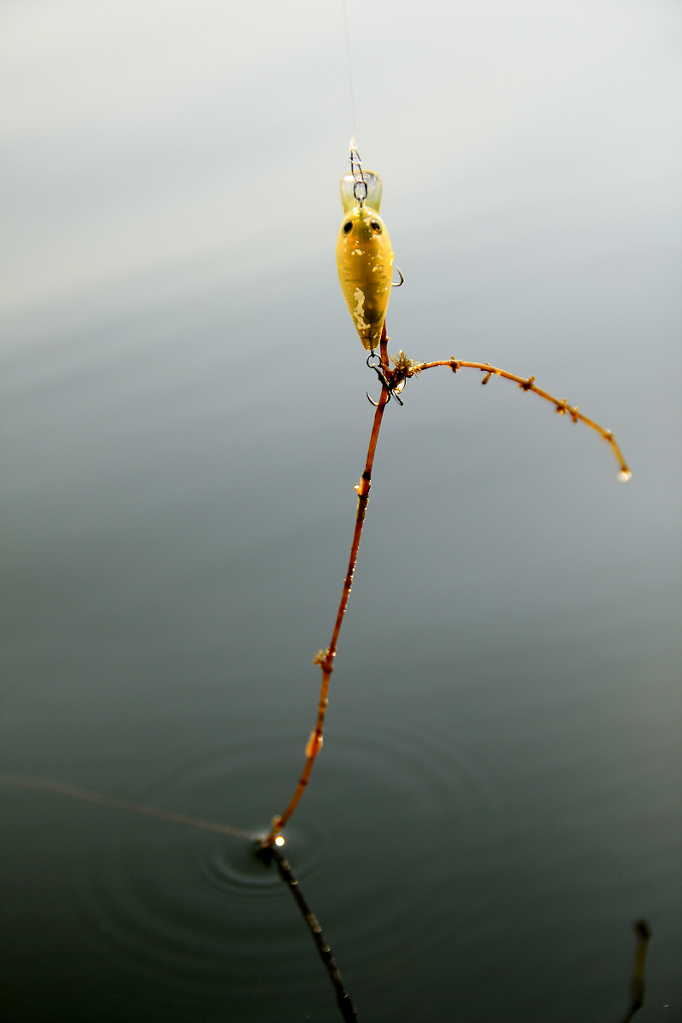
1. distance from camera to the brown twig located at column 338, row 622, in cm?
36.8cm
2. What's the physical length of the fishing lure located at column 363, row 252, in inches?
2.0in
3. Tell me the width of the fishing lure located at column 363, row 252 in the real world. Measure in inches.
0.5in
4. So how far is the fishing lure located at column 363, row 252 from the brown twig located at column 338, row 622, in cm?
10.3cm
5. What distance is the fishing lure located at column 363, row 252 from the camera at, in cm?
32.2cm
